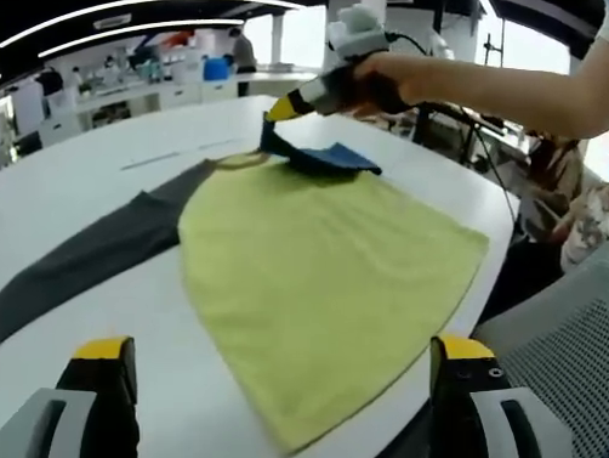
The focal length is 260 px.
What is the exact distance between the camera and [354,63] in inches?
9.99

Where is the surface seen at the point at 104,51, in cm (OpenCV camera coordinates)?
(-422.0, -395.9, 330.0)

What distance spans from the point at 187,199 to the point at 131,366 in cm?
29.5

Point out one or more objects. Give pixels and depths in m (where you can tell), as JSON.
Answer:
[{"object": "garment", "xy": [318, 273], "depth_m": 0.254}, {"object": "wide white table", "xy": [28, 225]}, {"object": "blue sleeve", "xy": [337, 158]}]

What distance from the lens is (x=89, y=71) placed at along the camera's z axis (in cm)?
329.4

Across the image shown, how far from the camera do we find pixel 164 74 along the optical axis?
422.8 cm

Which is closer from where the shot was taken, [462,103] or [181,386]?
[181,386]

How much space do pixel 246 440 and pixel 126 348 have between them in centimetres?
10.9

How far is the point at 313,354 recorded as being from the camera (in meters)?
0.184

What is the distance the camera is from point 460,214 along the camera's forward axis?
1.255ft

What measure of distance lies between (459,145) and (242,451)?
97.70 inches

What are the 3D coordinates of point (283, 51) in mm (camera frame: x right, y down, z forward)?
(-387, -3994, 4809)

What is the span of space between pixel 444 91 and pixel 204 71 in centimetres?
258.9

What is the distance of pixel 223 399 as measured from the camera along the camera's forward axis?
0.149 m

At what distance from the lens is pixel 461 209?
15.71 inches

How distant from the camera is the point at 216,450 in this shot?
11.5 cm

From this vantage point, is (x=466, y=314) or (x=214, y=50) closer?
(x=466, y=314)

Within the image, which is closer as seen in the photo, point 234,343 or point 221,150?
point 234,343
